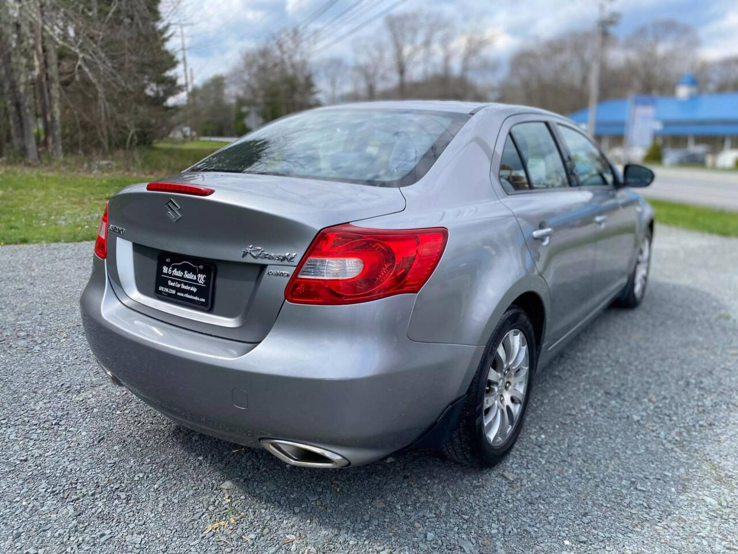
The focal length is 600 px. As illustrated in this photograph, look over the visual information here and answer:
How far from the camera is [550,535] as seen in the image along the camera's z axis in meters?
2.34

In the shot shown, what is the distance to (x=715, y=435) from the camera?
323 cm

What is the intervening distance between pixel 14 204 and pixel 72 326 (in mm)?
1052

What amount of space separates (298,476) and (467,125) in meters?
1.79

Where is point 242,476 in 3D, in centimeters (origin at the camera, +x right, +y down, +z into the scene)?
(-55, 87, 259)

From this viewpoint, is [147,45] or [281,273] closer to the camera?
[281,273]

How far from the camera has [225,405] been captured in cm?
208

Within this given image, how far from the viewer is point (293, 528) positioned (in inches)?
90.4

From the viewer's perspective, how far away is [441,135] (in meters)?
2.76

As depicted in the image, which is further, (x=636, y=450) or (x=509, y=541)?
(x=636, y=450)

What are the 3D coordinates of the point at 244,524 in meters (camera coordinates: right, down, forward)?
(-0.48, 0.96, 2.30)

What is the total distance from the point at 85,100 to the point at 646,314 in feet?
16.1

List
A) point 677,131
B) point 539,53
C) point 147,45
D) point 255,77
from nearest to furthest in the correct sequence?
point 147,45 → point 255,77 → point 677,131 → point 539,53

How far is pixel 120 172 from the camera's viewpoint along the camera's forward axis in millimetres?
3779

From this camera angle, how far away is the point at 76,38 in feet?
13.0

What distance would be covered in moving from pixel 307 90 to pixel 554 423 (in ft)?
21.2

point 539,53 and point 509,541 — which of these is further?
point 539,53

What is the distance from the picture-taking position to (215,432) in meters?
2.21

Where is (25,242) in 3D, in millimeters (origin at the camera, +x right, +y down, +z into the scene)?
(-2014, -204, 3486)

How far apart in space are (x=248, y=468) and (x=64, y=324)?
4.56 ft

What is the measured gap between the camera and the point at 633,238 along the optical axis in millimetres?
4770

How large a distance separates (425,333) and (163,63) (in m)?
3.14

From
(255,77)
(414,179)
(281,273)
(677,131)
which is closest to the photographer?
(281,273)
